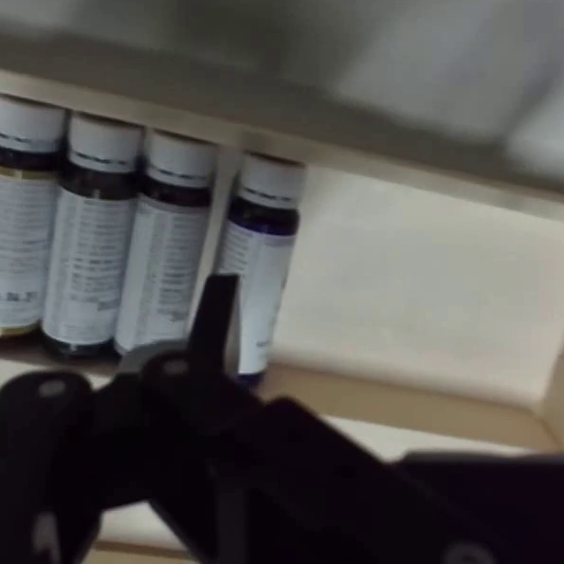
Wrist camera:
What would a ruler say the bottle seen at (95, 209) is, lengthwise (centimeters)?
About 8.0 cm.
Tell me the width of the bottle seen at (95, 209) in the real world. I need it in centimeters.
About 2.3 cm.
